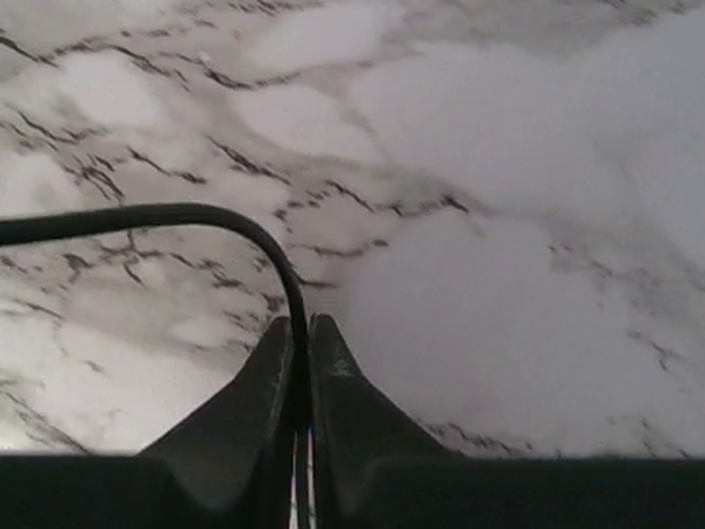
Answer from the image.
**Estimate the real-world distance between the spot at column 682, row 352 and the spot at column 556, row 24. Reply in plain English.**
The segment joining the spot at column 682, row 352 and the spot at column 556, row 24 has a length of 6.9 centimetres.

**Give me the depth of the spot at column 142, row 181. Reply in plain English.**
The depth of the spot at column 142, row 181 is 14.9 centimetres.

**What's the camera's distance to the spot at column 535, row 308? Reply in plain English.**
Looking through the camera, the spot at column 535, row 308 is about 15.3 centimetres away.

**Tell me how far into the scene the spot at column 288, row 84 sits, measured from the camera. Reply in plain English.**
From where the picture was taken, the spot at column 288, row 84 is about 14.6 centimetres away.

